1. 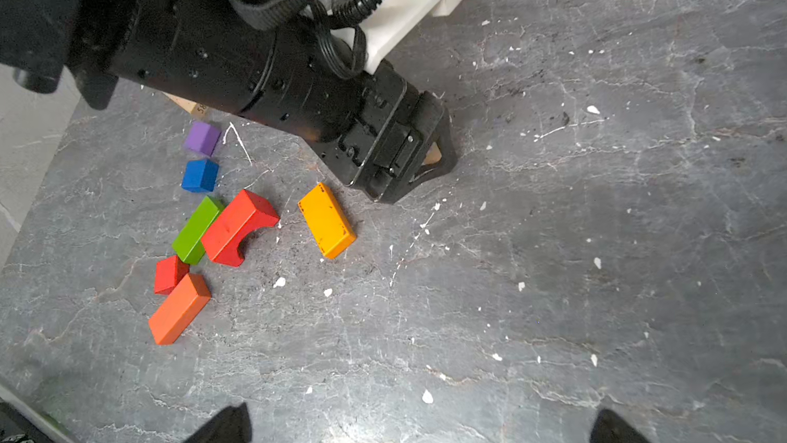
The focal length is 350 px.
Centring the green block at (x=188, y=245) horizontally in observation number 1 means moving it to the right.
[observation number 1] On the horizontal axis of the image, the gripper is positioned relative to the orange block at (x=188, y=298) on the right.
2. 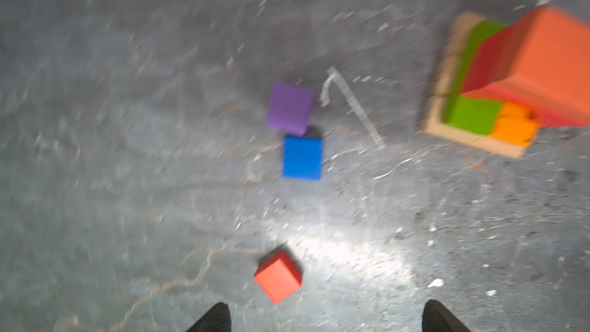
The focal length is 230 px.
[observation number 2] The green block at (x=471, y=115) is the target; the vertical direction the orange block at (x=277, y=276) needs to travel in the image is up.
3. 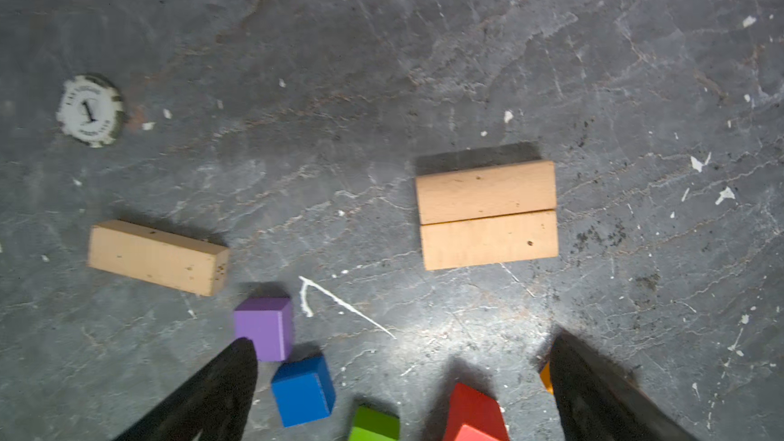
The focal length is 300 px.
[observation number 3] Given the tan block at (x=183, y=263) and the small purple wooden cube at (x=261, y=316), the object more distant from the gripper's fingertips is the tan block.
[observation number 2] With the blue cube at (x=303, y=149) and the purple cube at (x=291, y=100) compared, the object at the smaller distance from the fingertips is the blue cube.
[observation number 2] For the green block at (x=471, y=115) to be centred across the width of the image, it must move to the left.
